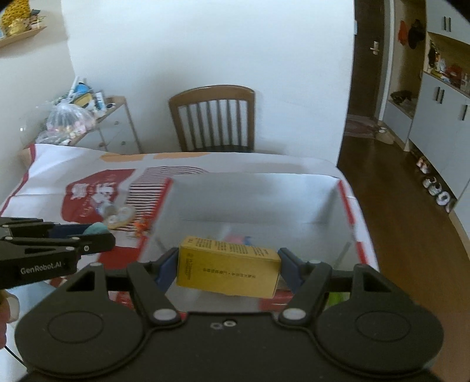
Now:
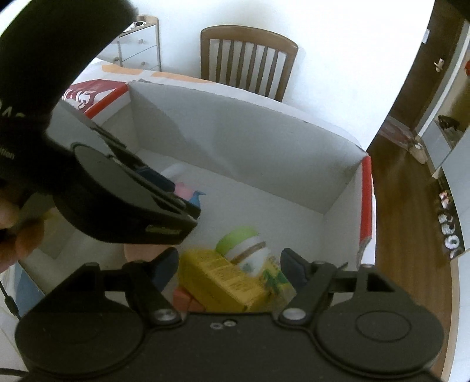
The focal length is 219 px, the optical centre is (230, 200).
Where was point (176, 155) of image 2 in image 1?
[215, 219]
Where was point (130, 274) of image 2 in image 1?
on the gripper
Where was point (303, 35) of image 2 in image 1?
[252, 79]
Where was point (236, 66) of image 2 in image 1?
[206, 122]
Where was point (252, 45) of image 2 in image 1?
[215, 102]
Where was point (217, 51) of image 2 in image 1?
[187, 115]
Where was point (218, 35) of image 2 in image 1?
[183, 101]
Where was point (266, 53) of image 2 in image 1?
[228, 104]
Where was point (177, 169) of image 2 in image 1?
[219, 228]
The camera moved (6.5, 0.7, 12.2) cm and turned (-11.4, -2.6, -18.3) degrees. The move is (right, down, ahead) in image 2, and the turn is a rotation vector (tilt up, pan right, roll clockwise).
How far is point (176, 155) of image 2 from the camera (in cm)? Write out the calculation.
In image 1: (215, 219)
Lens distortion: small
With the camera's turn undone = (215, 219) rotated by (11.4, 2.6, 18.3) degrees = (227, 172)
Parallax in x = 227 - 176 = 51 px
Pixels from centre = 227 - 230 = -3 px
Depth = (focal length * move right - pixels from centre * move ahead) / parallax = (219 * 6.5 - (-3) * 12.2) / 51 = (1423.5 - (-36.6)) / 51 = 1460.1 / 51 = 28.6 cm
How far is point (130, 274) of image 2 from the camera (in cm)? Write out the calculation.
In image 1: it moves with the camera, so can't triangulate
Estimated depth ≈ 7.9 cm
